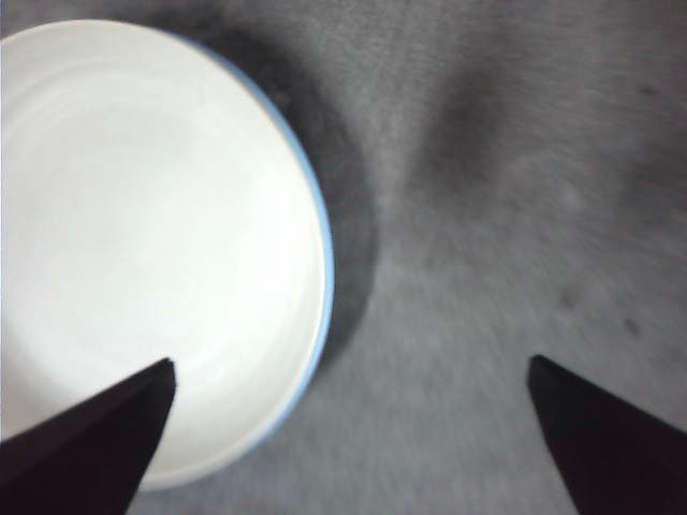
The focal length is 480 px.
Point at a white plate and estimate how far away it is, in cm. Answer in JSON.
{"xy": [139, 235], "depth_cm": 22.5}
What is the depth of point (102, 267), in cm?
23.4
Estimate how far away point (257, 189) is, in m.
0.20
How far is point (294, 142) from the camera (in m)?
0.18
